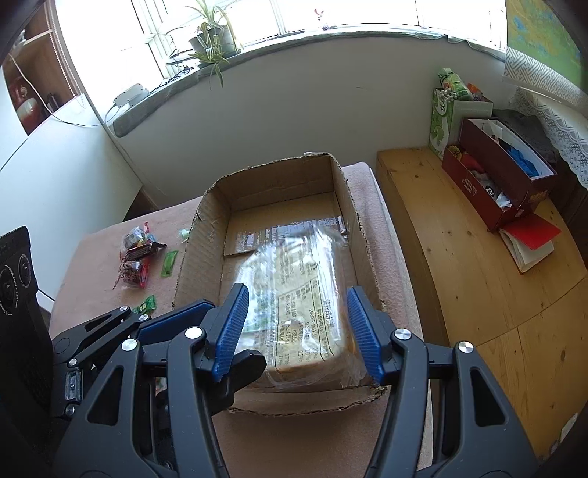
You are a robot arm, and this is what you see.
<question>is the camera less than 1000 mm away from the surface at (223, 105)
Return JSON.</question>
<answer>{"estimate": true}</answer>
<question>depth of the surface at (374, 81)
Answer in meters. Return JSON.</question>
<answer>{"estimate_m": 0.546}</answer>
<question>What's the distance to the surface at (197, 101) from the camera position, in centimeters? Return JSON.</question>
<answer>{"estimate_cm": 57.6}</answer>
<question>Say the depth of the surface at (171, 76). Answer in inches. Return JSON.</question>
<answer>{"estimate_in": 39.5}</answer>
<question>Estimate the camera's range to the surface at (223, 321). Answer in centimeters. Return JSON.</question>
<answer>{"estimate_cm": 8.4}</answer>
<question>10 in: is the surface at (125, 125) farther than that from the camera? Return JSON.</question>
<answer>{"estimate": true}</answer>
